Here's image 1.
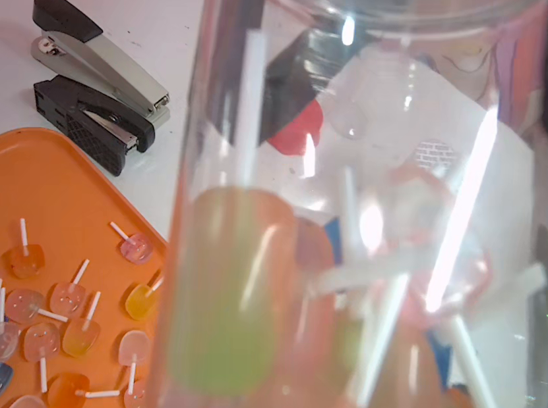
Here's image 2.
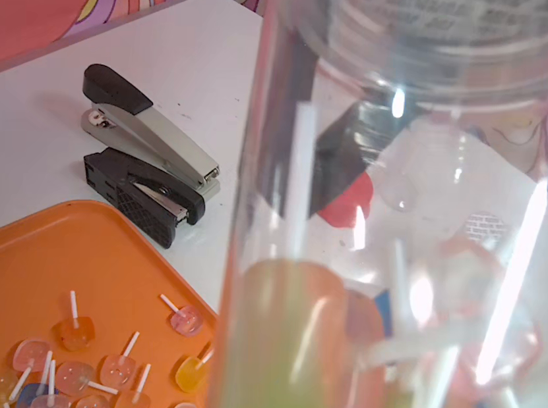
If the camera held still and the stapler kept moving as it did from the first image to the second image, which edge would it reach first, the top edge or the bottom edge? The bottom edge.
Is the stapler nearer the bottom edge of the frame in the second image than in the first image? Yes.
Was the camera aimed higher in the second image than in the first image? Yes.
